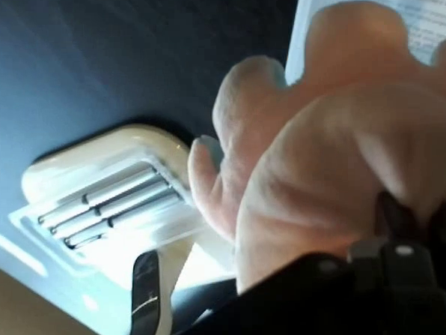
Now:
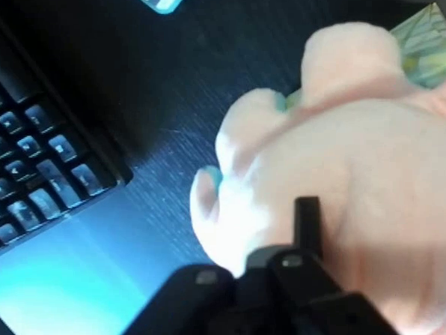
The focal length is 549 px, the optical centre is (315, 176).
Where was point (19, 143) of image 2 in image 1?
out of view
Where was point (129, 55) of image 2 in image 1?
out of view
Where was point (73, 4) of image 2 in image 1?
out of view
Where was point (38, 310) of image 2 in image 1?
out of view
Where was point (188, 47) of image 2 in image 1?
out of view
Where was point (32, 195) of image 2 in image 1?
out of view
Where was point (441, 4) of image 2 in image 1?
out of view
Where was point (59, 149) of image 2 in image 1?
out of view
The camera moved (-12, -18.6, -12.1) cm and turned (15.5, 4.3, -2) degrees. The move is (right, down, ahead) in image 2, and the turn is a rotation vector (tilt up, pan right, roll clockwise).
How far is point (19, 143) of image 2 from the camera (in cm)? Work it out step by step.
Match in image 1: out of view, so can't triangulate
Depth ≈ 36.7 cm
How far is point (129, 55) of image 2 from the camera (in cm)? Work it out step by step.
Match in image 1: out of view, so can't triangulate
Depth ≈ 36.8 cm
